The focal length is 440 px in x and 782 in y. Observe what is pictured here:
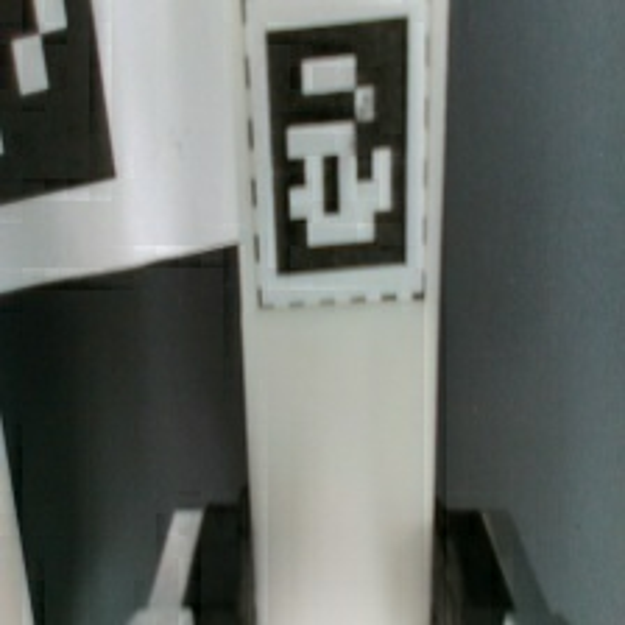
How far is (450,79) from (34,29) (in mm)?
86

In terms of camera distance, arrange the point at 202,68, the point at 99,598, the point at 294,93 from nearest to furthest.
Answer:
the point at 294,93
the point at 202,68
the point at 99,598

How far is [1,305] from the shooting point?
0.101 m

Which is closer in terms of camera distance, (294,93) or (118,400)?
(294,93)

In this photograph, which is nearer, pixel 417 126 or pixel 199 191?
pixel 417 126

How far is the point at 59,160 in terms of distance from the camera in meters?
0.095

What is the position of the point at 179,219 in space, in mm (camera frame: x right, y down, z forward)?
(-30, -11, 97)

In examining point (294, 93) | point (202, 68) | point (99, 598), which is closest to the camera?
point (294, 93)

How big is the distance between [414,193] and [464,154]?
3.8 centimetres

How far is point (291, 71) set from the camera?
0.200ft

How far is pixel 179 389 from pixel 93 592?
41 millimetres

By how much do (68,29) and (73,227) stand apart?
2.3 centimetres

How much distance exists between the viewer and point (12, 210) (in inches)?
3.82

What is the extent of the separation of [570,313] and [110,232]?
104 millimetres

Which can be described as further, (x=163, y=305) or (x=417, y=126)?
(x=163, y=305)

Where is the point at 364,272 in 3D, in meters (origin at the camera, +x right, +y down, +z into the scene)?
(0.007, -0.003, 0.065)

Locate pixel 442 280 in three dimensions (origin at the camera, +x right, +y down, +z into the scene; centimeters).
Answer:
(2.8, -0.3, 10.0)

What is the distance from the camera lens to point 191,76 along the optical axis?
9.2cm

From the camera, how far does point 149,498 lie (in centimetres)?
10.9

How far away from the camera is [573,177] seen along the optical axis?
96 millimetres

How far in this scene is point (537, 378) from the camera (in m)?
0.104

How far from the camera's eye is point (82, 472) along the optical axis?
0.108 m
